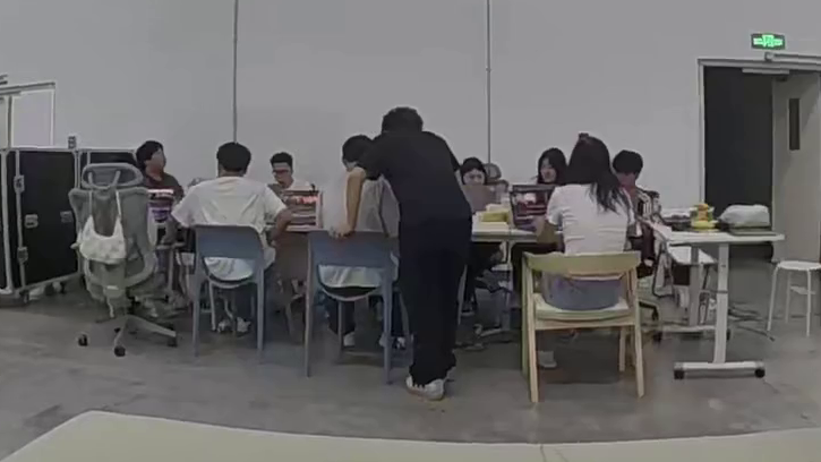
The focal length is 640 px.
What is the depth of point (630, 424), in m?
2.608
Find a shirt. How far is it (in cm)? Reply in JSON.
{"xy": [418, 164], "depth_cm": 308.6}
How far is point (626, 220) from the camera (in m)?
2.973
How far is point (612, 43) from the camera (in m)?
6.013
